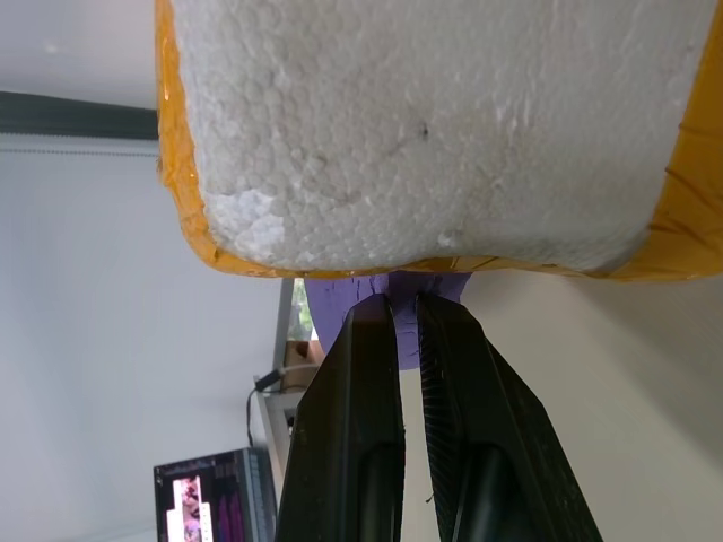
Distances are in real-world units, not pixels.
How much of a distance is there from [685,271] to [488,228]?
0.035m

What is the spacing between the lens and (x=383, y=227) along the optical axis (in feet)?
0.198

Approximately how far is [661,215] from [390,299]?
5.0 centimetres

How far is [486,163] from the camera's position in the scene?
0.058 metres

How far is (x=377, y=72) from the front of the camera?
53mm

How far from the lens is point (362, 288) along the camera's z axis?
0.103m

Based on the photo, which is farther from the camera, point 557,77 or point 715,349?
point 715,349

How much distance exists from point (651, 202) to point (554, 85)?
0.080 feet

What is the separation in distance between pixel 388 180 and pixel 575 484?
48 mm

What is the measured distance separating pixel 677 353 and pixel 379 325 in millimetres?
65

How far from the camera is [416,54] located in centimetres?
5.3

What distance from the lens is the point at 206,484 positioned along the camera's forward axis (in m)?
0.977

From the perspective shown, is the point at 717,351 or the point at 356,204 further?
the point at 717,351

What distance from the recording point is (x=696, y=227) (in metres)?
0.067

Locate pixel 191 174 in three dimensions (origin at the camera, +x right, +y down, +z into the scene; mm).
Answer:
(-24, -14, 63)

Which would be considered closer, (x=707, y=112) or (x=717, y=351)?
(x=707, y=112)

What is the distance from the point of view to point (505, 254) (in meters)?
0.069

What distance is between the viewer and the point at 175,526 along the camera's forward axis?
93.5 cm

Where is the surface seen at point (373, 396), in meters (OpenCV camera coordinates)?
(0.002, 0.018, 0.065)

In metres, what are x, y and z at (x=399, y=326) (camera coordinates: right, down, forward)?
(0.009, 0.012, 0.103)
